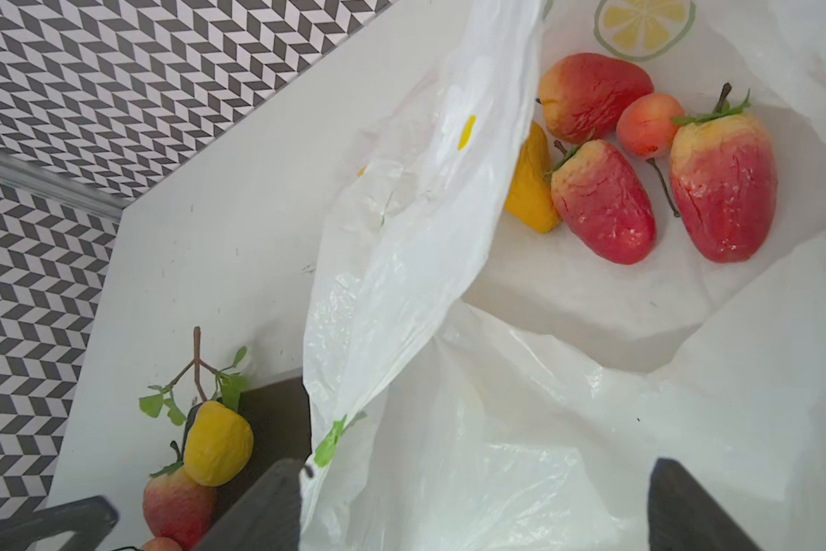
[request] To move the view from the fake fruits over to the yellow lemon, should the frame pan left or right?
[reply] left
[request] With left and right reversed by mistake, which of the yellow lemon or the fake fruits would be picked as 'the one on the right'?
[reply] the yellow lemon
